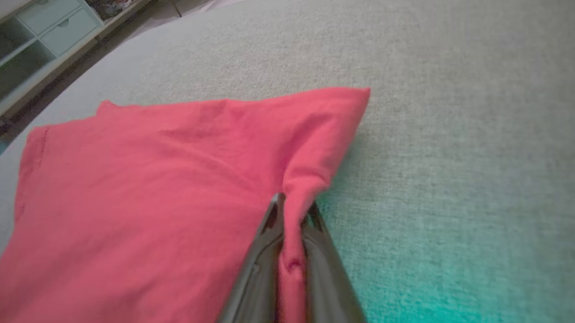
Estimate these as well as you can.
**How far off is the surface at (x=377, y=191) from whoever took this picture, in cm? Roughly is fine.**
10 cm or so.

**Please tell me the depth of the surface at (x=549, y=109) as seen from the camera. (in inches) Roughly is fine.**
The surface at (x=549, y=109) sits about 4 in away.

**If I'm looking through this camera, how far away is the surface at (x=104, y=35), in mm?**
Roughly 2013 mm.

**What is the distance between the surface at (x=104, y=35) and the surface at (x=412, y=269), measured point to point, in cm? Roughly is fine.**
I'd say 282 cm.

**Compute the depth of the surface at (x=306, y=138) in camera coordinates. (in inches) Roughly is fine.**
Around 4 in.

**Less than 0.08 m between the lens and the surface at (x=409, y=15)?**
no

